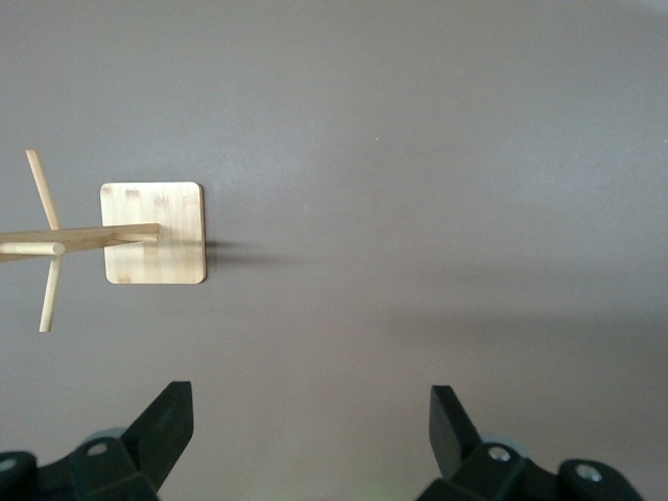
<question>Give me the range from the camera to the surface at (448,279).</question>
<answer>63.6 cm</answer>
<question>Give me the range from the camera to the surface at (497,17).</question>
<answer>59.2 cm</answer>
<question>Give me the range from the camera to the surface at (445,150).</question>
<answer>61.6 cm</answer>
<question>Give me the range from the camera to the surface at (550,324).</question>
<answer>63.8 cm</answer>
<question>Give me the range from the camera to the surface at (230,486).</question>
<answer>68.8 cm</answer>
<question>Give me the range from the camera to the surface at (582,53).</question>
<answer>59.3 cm</answer>
